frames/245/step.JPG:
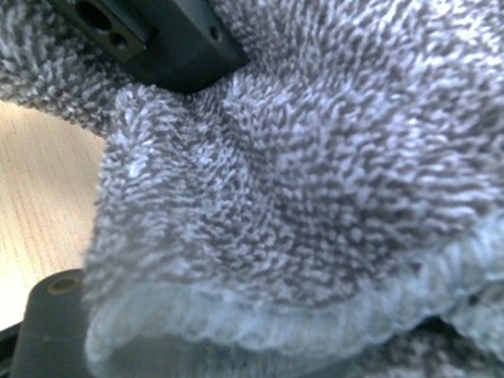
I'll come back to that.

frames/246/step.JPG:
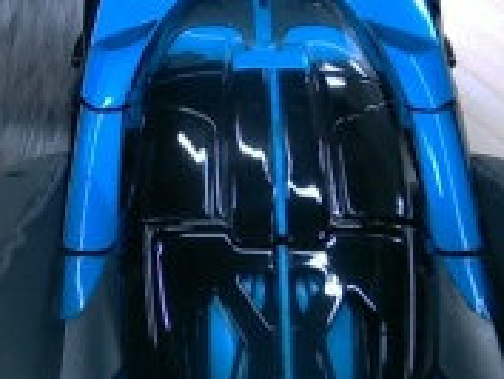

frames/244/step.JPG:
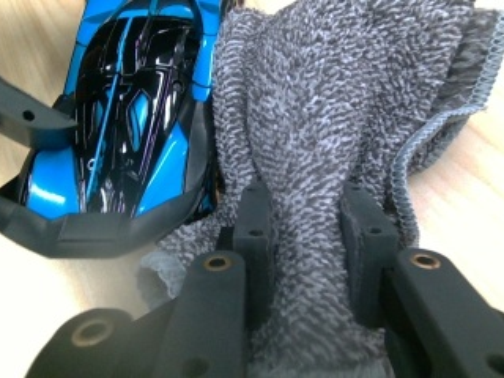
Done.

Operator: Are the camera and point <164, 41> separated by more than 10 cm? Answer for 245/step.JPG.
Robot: Nope
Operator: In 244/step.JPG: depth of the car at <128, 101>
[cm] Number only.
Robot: 12
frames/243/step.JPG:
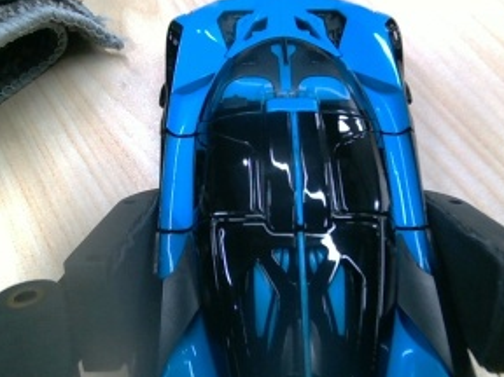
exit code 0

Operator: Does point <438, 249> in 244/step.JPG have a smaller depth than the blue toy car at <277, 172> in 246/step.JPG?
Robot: Nope
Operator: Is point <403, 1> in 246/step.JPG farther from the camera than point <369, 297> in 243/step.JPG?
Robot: Yep
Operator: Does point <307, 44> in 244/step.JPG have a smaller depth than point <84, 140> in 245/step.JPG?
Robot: Yep
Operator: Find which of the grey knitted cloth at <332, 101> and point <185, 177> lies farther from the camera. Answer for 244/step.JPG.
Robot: point <185, 177>
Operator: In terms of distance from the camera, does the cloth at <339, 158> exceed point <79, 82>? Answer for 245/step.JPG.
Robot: Nope
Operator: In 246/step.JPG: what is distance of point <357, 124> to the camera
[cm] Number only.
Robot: 8
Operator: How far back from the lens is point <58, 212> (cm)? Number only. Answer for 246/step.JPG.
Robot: 8
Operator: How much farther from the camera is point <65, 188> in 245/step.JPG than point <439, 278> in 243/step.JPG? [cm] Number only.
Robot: 5
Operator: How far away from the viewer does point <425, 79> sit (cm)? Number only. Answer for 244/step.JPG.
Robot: 9
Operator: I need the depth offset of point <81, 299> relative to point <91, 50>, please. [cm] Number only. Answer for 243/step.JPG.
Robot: -8
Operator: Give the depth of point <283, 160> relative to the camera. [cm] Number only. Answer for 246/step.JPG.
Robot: 8
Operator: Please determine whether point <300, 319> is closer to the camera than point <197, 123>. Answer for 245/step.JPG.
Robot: Yep
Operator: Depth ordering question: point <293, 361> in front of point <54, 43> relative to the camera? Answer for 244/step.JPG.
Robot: Yep
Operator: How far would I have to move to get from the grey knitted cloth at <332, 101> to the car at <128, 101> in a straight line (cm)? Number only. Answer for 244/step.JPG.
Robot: 7
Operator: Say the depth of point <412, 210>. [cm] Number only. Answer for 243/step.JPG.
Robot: 8
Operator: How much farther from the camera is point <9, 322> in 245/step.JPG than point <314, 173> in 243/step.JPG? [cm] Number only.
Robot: 3
